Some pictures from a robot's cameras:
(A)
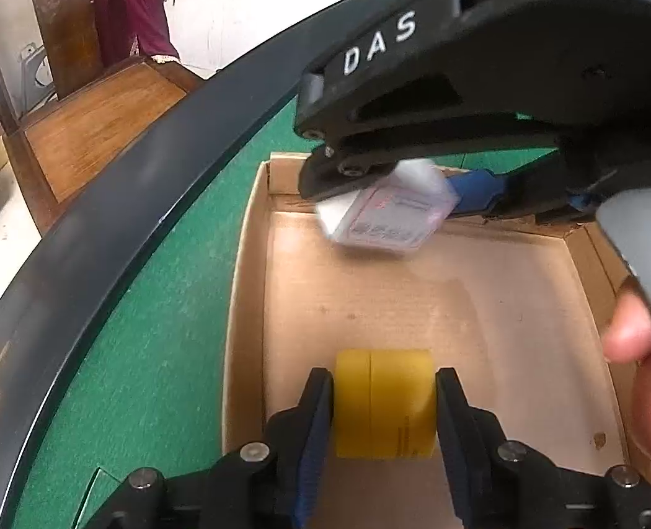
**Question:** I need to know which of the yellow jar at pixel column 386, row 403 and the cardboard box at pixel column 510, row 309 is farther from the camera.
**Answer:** the cardboard box

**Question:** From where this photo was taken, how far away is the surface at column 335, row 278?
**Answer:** 7.3 in

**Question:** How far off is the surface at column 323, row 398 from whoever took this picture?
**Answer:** 4.1 in

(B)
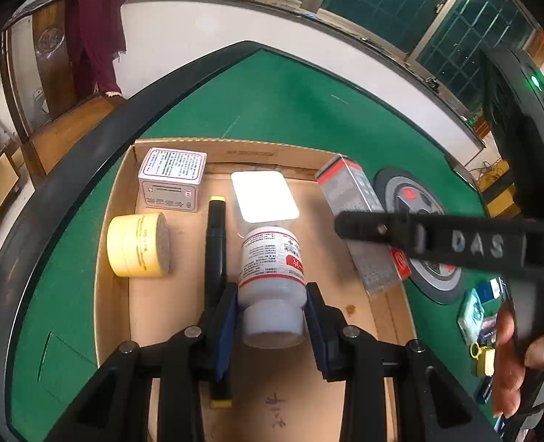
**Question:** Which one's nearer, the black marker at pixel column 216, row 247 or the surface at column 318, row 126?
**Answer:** the black marker at pixel column 216, row 247

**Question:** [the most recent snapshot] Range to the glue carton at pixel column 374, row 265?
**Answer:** 5.0 in

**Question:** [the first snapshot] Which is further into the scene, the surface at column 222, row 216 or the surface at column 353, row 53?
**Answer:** the surface at column 222, row 216

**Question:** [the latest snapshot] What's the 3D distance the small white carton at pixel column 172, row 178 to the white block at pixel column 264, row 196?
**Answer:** 2.7 in

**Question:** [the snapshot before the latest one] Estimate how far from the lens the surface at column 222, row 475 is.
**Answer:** 2.7 in

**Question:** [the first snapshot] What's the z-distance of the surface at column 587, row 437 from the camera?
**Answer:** 5.9 in

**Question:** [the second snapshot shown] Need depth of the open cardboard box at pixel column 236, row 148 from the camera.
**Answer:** 7.1 in

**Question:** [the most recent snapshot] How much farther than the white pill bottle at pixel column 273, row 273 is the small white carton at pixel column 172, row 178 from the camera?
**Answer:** 1.6 in

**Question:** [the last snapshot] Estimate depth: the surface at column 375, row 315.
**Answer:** 6.8 in

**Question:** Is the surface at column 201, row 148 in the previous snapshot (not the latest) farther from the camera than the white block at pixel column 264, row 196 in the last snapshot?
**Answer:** yes

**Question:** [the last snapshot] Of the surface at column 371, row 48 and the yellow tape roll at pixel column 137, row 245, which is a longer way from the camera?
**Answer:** the surface at column 371, row 48

